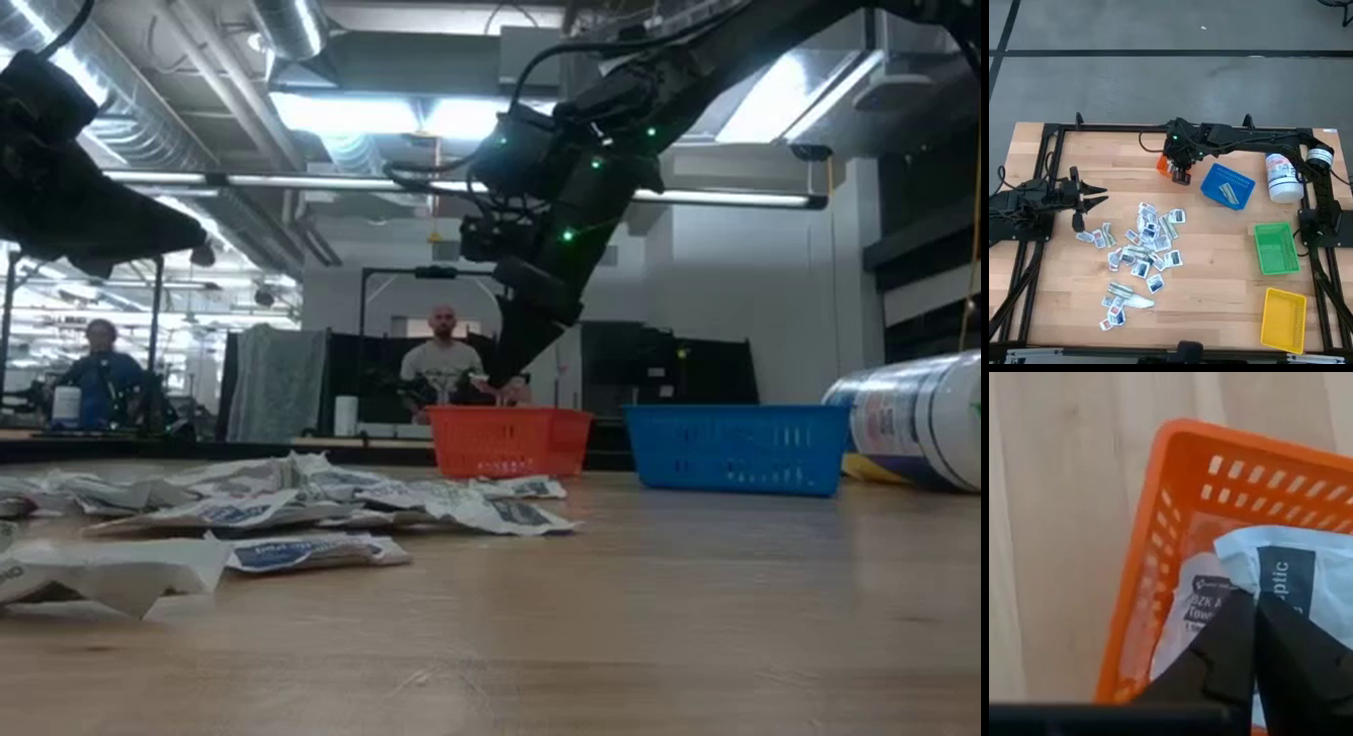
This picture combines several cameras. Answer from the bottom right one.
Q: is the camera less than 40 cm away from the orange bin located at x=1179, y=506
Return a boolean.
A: true
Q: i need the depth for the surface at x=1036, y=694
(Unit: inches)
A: 7.0
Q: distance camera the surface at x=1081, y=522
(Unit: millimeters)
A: 185
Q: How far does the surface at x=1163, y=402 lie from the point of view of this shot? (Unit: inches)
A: 7.6
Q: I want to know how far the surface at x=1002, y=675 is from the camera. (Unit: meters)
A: 0.178
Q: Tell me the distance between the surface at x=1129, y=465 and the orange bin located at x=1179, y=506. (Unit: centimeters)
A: 3.6
